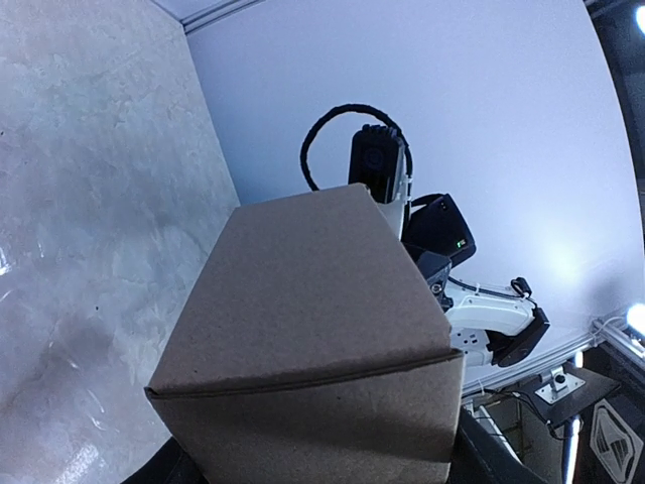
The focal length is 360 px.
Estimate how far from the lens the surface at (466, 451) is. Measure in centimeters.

6.9

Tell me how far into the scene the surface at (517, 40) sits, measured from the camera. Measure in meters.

0.615

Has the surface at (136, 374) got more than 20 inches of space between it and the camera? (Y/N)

N

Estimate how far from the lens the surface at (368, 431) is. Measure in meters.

0.062

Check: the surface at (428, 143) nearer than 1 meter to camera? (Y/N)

Y

